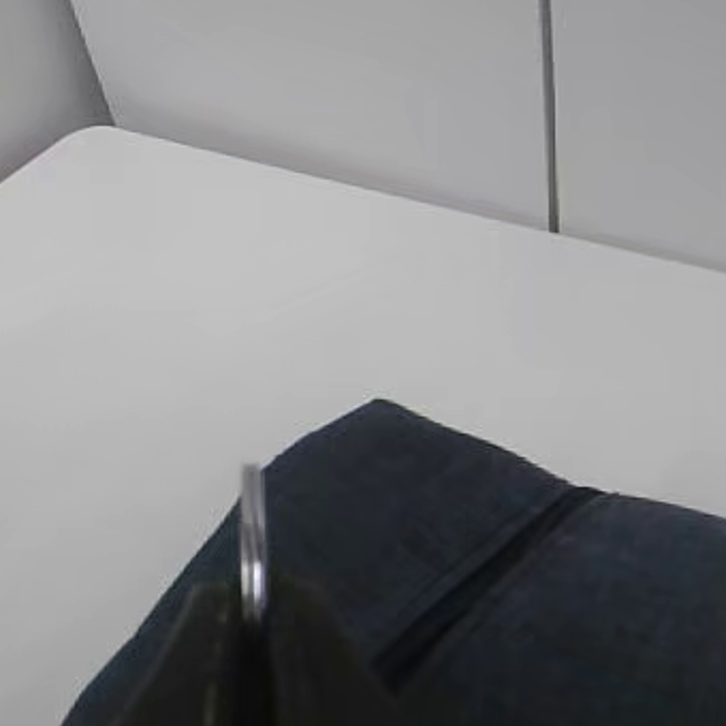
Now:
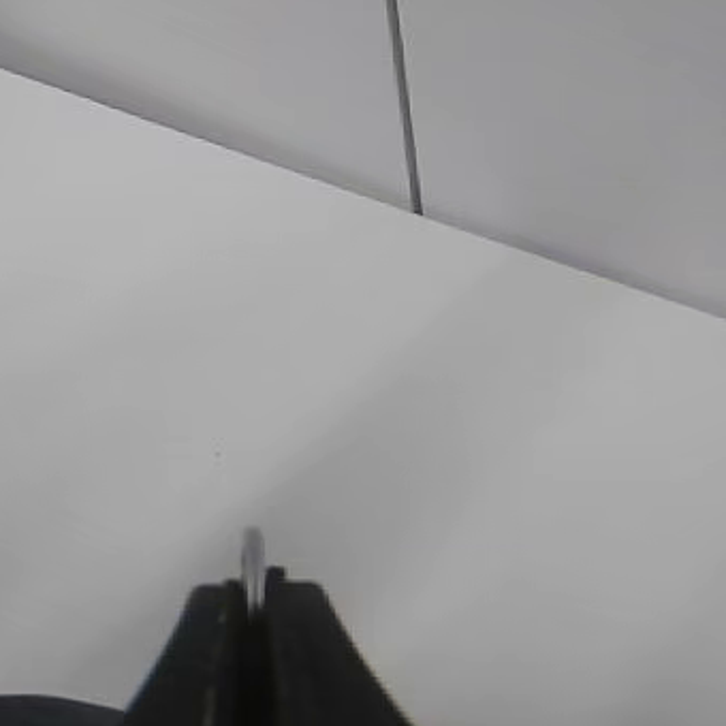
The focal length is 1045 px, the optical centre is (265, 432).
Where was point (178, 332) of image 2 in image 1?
[357, 335]
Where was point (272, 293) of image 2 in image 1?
[435, 300]
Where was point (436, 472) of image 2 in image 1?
[618, 427]
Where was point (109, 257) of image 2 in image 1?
[279, 280]
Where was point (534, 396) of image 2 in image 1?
[690, 363]
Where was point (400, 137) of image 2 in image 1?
[540, 165]
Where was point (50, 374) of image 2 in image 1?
[249, 375]
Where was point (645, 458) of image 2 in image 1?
out of view
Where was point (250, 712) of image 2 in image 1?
on the gripper
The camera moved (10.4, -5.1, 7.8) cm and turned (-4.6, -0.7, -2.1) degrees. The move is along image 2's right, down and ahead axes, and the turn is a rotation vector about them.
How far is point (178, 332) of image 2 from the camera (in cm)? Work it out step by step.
Match in image 1: (357, 335)
Lens distortion: small
Corrected for the turn = (357, 335) rotated by (4.6, 0.7, 2.1) degrees = (376, 253)
Parallax in x = 376 - 178 = 198 px
Pixels from centre = 376 - 265 = 111 px
Depth = (focal length * move right - pixels from centre * move ahead) / parallax = (1045 * 10.4 - 111 * 7.8) / 198 = (10868 - 865.8) / 198 = 10002.2 / 198 = 50.5 cm
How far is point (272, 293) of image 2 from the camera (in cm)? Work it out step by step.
Match in image 1: (435, 300)
Lens distortion: small
Corrected for the turn = (435, 300) rotated by (4.6, 0.7, 2.1) degrees = (457, 220)
Parallax in x = 457 - 272 = 185 px
Pixels from centre = 457 - 265 = 192 px
Depth = (focal length * move right - pixels from centre * move ahead) / parallax = (1045 * 10.4 - 192 * 7.8) / 185 = (10868 - 1497.6) / 185 = 9370.4 / 185 = 50.7 cm
